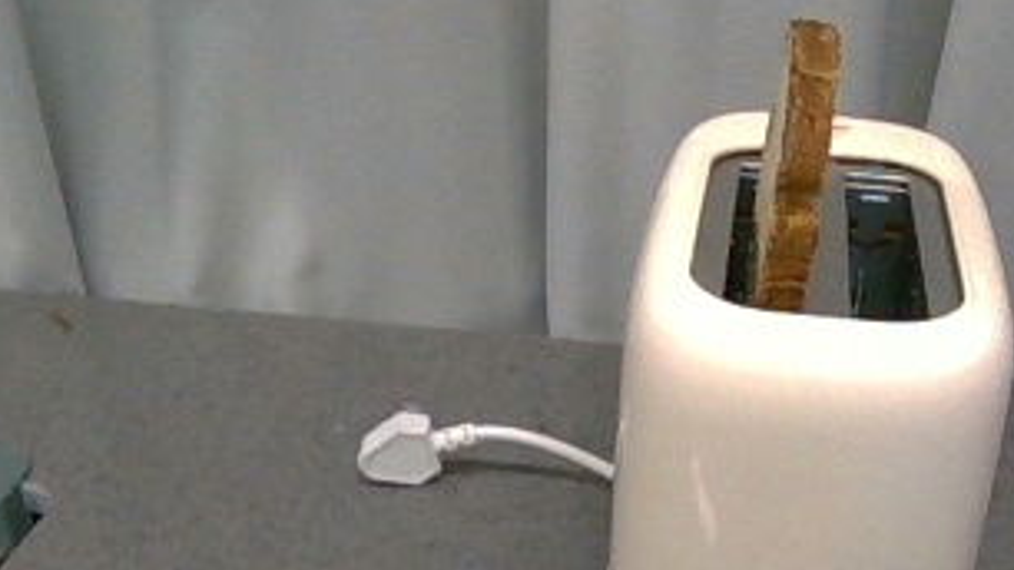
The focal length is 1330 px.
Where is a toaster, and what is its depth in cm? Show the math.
Location: (806, 468)
Edges: (622, 406), (998, 440)
Span in the image = √((998 - 622)² + (440 - 406)²) = 378 px
Actual span ≈ 12.3 cm
Depth = focal length × actual span / span in the image = 1330 × 12.3 / 378 = 43.3 cm
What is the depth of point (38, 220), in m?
0.739
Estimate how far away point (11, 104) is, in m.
0.696
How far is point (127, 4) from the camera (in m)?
0.677
